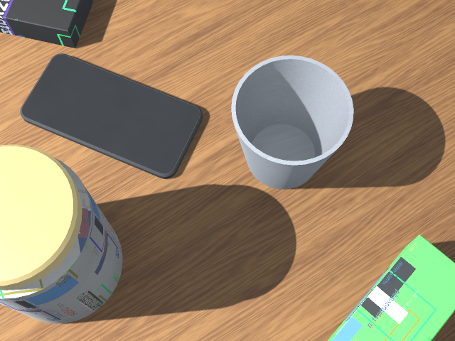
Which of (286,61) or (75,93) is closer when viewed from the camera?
(286,61)

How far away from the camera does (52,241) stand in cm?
33.3

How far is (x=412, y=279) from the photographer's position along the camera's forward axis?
429 millimetres

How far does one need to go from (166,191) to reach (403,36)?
0.252 metres

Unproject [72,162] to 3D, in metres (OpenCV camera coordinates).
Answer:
(-0.128, -0.007, 0.501)

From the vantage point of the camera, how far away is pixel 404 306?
0.422 meters

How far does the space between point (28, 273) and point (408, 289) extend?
25.5cm

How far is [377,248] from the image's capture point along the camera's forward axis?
475mm

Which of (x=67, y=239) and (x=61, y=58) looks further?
(x=61, y=58)

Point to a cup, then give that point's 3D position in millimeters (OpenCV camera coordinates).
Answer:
[290, 118], at (52, -42, 501)

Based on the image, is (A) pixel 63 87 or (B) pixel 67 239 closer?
(B) pixel 67 239

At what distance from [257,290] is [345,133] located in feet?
0.453

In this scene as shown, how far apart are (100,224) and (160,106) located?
0.502 ft

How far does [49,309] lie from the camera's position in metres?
0.391

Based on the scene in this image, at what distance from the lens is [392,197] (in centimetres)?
49.0

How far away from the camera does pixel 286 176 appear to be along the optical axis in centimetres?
44.4

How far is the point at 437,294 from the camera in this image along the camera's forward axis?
42.5cm

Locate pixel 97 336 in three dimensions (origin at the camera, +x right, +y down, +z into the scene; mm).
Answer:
(-97, 123, 452)
